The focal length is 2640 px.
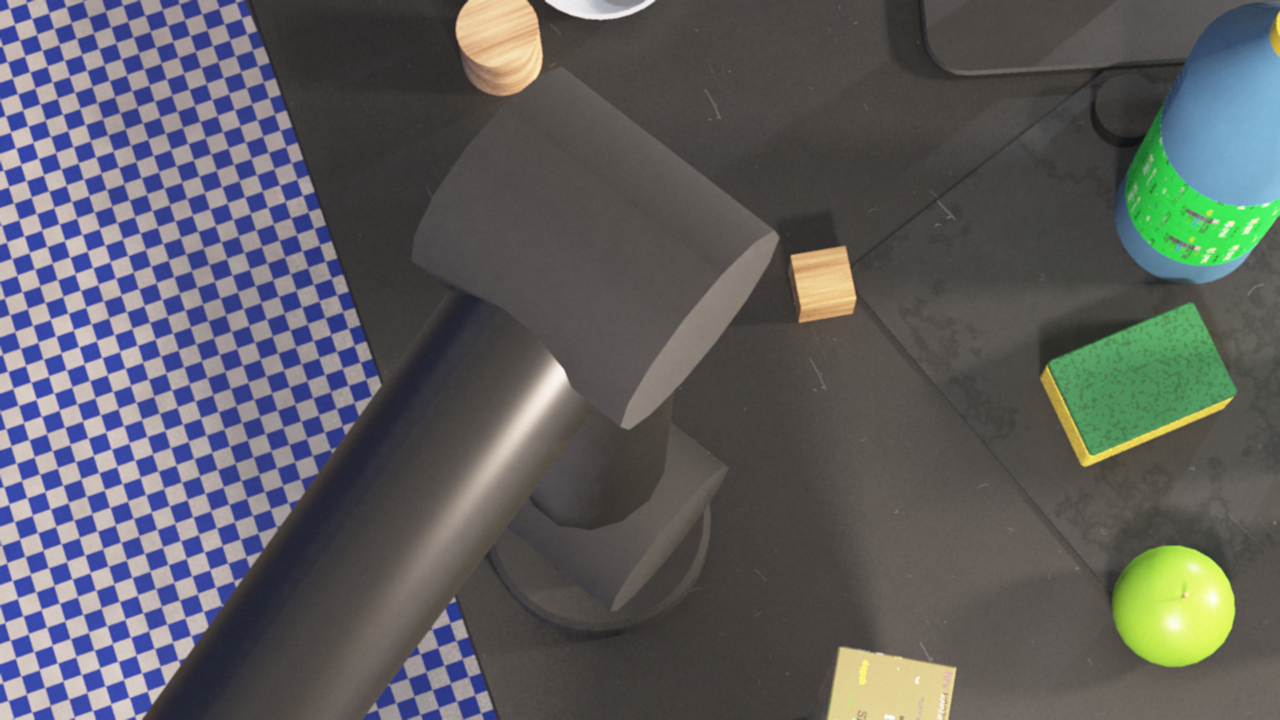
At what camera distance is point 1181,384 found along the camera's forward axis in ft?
5.03

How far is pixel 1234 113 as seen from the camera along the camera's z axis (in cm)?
134.7

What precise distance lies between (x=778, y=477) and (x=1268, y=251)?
1.073ft

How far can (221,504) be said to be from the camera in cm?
232.8

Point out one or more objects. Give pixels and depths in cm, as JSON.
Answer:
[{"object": "block", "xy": [822, 284], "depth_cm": 155.5}, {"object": "cylinder", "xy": [499, 44], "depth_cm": 157.7}]

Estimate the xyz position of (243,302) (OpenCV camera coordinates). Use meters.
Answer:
(-0.357, -0.052, 2.374)

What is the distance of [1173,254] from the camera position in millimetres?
1539

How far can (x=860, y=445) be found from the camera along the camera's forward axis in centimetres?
156.5

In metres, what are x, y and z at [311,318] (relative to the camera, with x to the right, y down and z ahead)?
(-0.295, -0.037, 2.369)

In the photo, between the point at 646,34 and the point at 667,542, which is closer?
the point at 667,542

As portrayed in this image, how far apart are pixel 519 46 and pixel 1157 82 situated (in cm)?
39.2

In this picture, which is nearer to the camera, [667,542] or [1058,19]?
[667,542]

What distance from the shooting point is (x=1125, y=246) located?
1.59m

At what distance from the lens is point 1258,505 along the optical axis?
1551mm

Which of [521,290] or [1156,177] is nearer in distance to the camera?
[521,290]

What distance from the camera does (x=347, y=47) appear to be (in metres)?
1.63

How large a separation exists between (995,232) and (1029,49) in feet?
0.38

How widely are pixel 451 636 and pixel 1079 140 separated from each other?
89.6 centimetres
